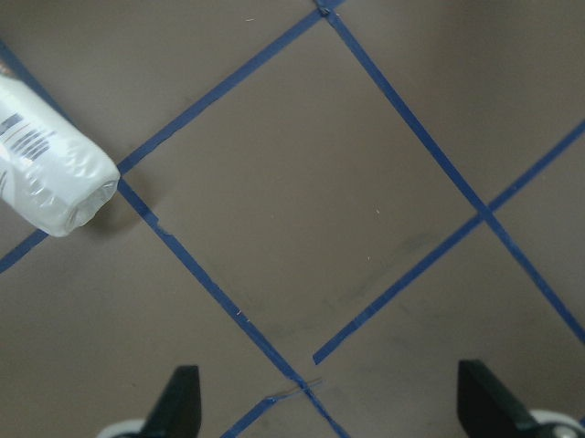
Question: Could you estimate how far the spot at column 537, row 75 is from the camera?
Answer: Roughly 40.4 cm from the viewpoint.

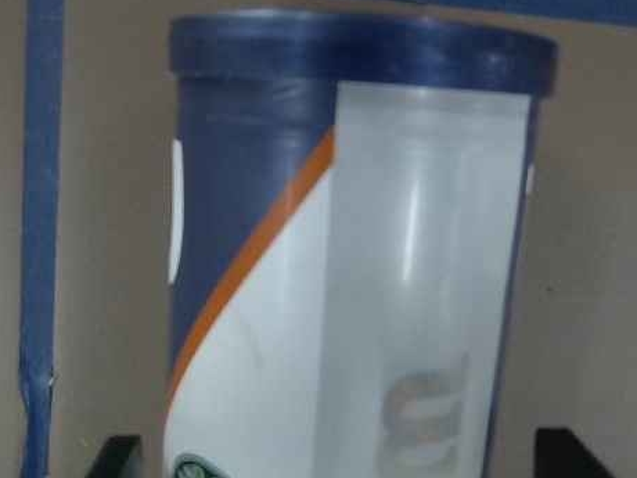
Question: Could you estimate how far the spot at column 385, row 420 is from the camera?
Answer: Roughly 11.3 cm from the viewpoint.

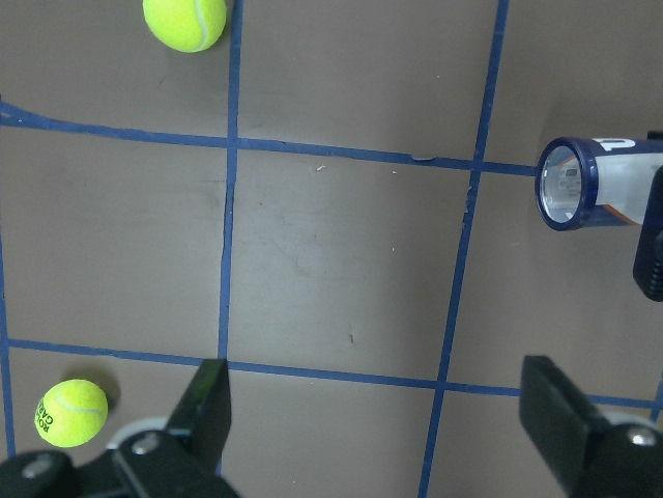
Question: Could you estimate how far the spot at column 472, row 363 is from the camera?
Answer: Roughly 51.9 cm from the viewpoint.

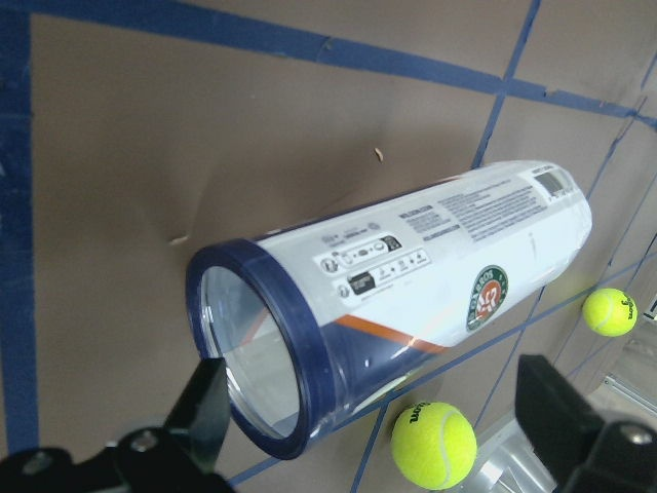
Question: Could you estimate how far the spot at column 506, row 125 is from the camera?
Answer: Roughly 29.5 cm from the viewpoint.

